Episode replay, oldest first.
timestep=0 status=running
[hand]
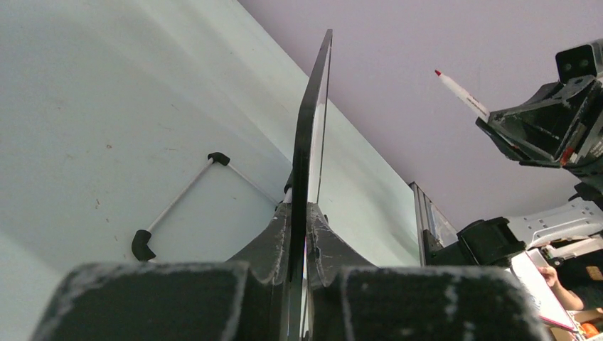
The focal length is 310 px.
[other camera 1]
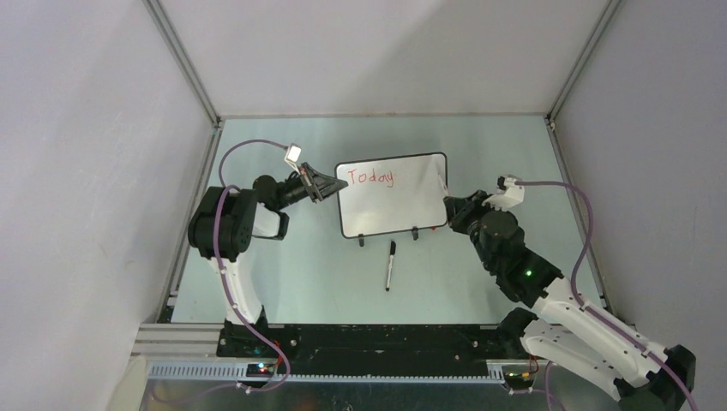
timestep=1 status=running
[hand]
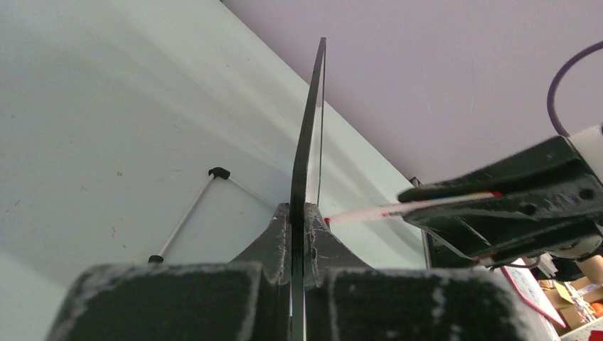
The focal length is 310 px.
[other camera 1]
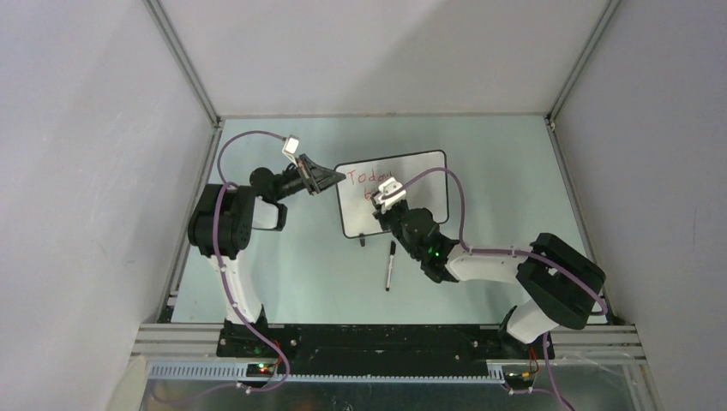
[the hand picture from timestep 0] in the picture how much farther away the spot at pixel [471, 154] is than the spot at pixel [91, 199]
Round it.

22 in

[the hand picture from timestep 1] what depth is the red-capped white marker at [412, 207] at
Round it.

9 in

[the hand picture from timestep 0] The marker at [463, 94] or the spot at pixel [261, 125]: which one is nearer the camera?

the marker at [463, 94]

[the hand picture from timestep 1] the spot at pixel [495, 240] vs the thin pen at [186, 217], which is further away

the thin pen at [186, 217]

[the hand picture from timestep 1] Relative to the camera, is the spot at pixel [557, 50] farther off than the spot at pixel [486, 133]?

no

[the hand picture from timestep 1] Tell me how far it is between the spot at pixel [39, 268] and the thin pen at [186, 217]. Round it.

5 in

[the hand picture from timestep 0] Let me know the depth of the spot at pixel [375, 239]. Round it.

20 in

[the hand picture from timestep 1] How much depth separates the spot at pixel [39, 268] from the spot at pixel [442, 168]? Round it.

25 in

